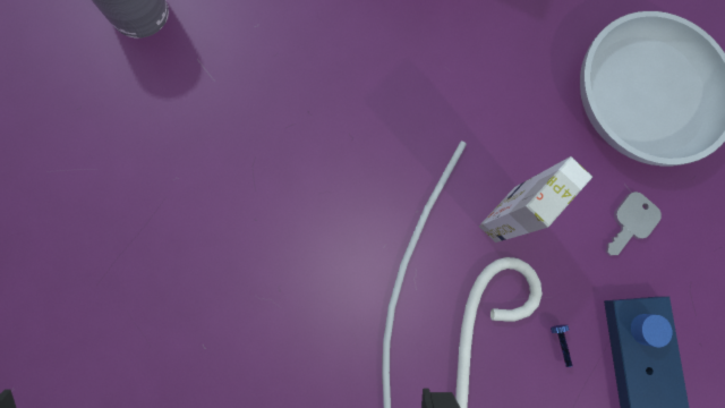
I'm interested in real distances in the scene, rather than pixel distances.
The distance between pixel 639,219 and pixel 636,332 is 0.068 m.
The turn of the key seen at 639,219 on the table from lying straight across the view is 49 degrees.
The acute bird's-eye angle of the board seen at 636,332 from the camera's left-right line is 86 degrees.
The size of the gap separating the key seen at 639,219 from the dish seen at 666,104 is 0.018 m.
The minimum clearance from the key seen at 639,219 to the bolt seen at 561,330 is 0.050 m.
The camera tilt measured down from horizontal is 79 degrees.
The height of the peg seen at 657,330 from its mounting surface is 0.010 m.
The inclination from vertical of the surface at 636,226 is 89 degrees.
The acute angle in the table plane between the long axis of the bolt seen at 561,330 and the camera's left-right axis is 79 degrees.
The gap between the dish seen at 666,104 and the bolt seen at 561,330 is 0.106 m.
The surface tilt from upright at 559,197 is 90 degrees.
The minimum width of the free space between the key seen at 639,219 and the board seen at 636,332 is 0.026 m.
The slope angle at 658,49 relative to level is 0 degrees.
